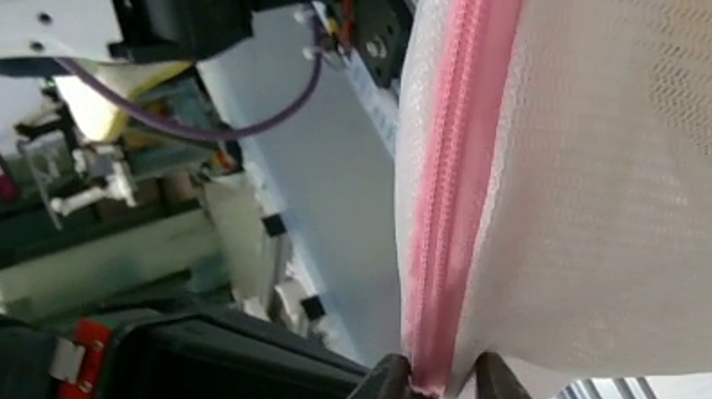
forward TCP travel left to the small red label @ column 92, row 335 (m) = 0.011
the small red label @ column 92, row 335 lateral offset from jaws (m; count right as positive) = -0.080
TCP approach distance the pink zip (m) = 0.025
